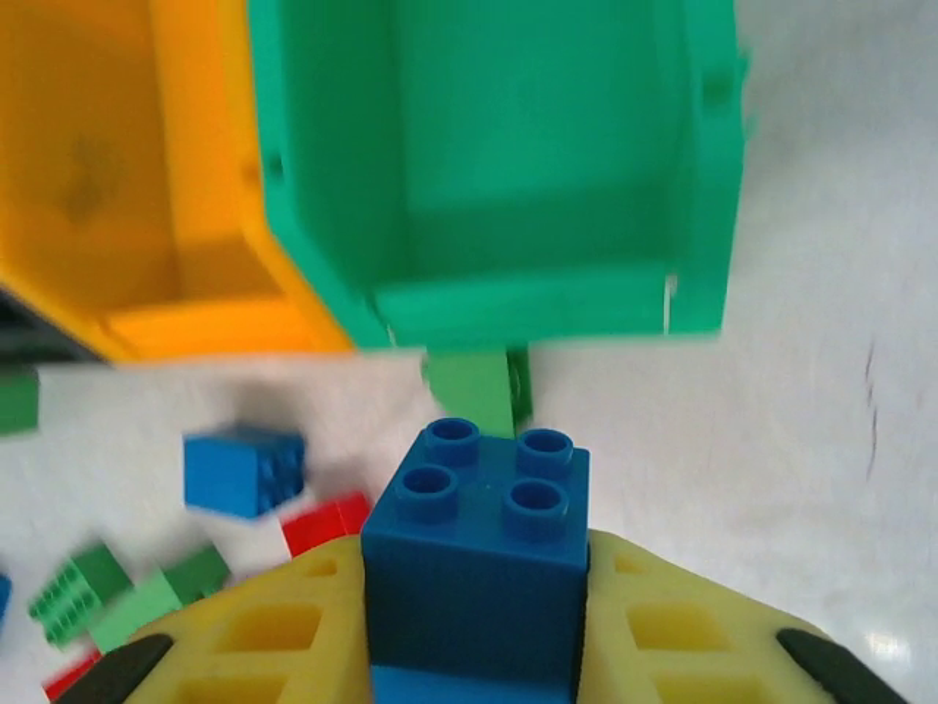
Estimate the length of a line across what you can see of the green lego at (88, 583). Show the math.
Real size ≈ 5.0 cm
Endpoints: (43, 627), (114, 559)
Size in the image = √((114 - 43)² + (627 - 559)²) = 98 px
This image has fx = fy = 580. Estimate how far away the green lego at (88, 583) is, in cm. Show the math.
Depth = focal length · real size / size in the image = 580 · 5.0 / 98 = 29.6 cm
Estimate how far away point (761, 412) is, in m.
0.196
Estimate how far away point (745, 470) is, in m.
0.200
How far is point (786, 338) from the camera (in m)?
0.191
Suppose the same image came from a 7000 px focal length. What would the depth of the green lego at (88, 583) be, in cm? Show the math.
Depth = focal length · real size / size in the image = 7000 · 5.0 / 98 = 357.1 cm
